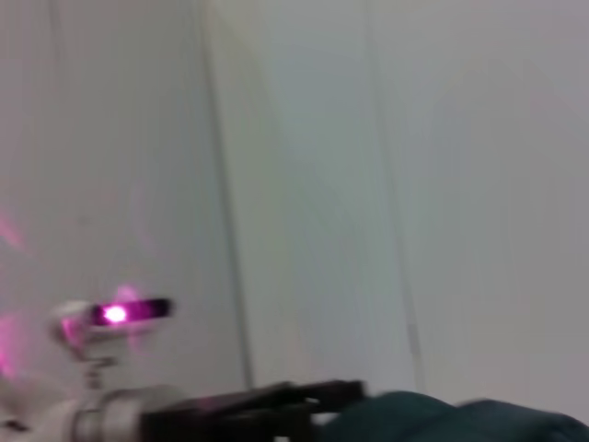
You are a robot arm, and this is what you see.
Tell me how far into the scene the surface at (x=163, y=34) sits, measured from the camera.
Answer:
I'd estimate 138.2 centimeters.
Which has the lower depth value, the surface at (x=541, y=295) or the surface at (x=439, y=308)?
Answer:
The surface at (x=541, y=295).
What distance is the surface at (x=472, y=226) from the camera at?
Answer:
Around 64.6 centimeters.
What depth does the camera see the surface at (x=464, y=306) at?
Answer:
Depth: 67.9 centimeters.
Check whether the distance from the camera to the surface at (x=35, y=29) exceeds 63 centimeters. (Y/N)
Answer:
Y
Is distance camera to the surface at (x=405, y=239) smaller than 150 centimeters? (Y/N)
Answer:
Y
